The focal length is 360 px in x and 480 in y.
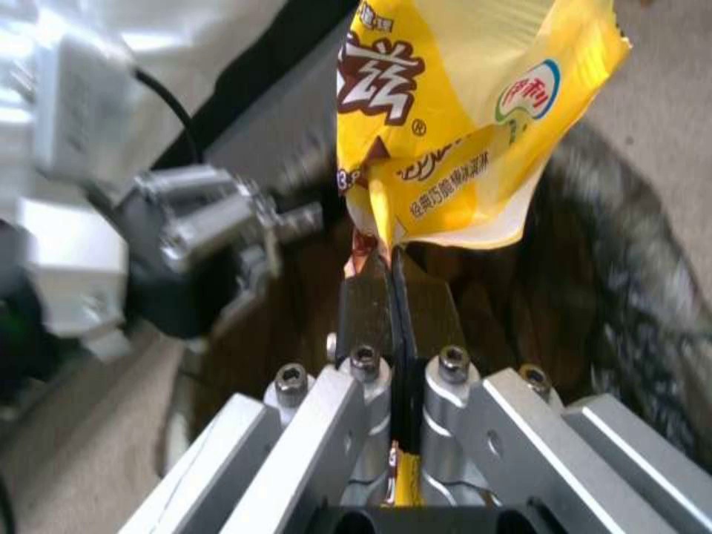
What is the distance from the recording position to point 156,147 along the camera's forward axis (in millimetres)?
597

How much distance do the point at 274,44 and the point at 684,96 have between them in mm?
762

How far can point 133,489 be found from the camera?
24.08 inches

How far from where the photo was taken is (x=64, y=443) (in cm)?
70.0

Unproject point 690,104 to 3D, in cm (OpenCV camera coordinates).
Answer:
(59.6, -21.7, 64.1)

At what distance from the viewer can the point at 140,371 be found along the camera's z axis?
71.4 centimetres

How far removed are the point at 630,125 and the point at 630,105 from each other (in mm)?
42

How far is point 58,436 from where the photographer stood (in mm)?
711

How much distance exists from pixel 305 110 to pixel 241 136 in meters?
0.146

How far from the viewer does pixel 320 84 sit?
0.769 meters

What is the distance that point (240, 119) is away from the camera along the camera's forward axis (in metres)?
0.704

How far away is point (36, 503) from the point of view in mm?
663

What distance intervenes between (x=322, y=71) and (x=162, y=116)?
0.328m

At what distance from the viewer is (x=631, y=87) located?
2.288ft

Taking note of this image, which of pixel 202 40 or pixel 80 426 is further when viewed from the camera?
pixel 80 426

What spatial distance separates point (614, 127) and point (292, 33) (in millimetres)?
630

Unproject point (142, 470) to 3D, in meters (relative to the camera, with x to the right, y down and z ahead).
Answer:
(-0.375, 0.268, 0.622)

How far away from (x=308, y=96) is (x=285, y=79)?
0.051m

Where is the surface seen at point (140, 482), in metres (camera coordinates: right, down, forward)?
(-0.372, 0.279, 0.613)
